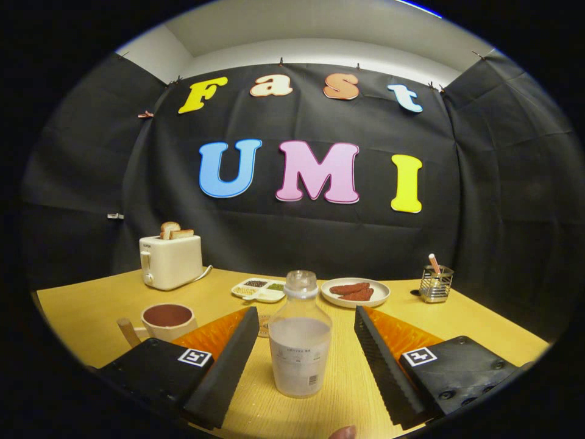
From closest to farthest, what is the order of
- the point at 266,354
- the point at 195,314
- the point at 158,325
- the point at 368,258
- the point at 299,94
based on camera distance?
the point at 158,325 < the point at 266,354 < the point at 195,314 < the point at 368,258 < the point at 299,94

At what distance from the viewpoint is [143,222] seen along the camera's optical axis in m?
0.92

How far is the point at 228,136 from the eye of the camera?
34.26 inches

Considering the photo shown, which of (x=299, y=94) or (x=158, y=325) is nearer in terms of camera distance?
(x=158, y=325)

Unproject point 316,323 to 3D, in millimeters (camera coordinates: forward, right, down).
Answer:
(145, 18, 99)

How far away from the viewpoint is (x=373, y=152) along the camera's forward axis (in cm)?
77.8

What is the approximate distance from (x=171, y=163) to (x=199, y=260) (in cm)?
67.0

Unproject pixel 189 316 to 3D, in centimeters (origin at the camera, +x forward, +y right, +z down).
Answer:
(20.5, -13.8, 14.0)

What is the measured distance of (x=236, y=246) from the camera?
834 millimetres

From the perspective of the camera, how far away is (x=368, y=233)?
2.505 feet

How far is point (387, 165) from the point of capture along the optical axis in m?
0.77

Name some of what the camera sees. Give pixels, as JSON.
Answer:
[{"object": "wooden table", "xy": [92, 311]}, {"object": "coaster", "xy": [264, 325]}]

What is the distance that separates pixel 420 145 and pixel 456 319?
0.85 m

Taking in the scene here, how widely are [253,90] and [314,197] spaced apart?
2.627 ft

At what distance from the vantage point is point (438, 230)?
2.363ft

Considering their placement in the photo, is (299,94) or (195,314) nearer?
(195,314)

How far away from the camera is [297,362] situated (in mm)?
137

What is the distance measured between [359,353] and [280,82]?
1303mm
